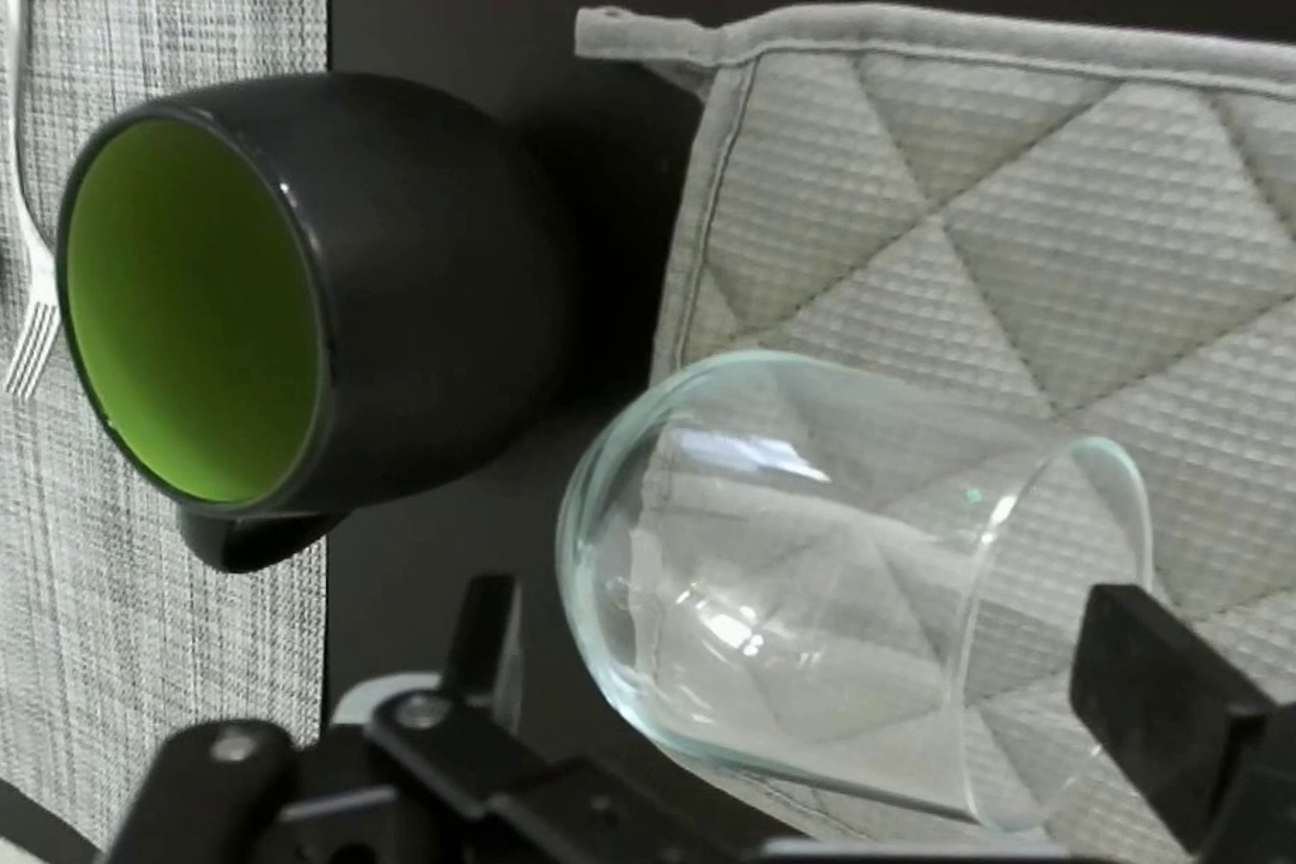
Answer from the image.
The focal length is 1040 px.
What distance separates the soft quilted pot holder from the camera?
20.8 cm
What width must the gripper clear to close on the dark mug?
12.0 cm
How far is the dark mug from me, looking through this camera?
22.3 cm
